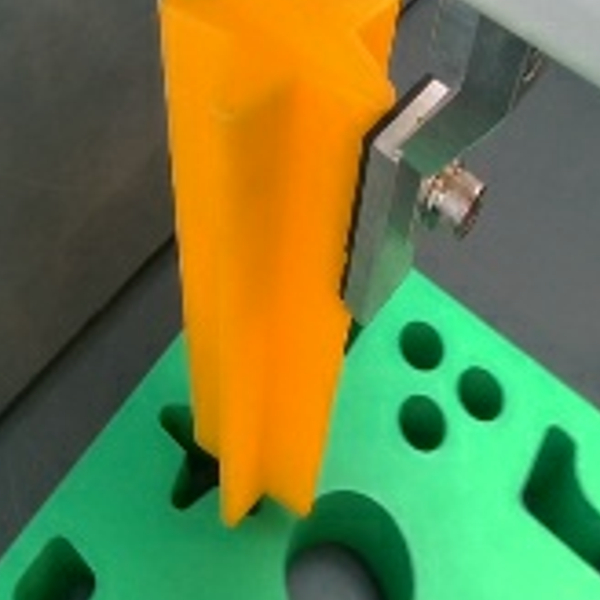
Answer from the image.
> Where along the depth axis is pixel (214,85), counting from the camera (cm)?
About 12.3 cm.
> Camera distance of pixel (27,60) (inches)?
About 11.6 in.
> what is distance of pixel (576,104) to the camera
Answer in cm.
About 46.1 cm.
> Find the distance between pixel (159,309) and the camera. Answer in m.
About 0.341 m.
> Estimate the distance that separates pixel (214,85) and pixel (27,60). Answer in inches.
About 8.8 in.
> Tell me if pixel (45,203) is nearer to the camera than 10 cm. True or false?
False.
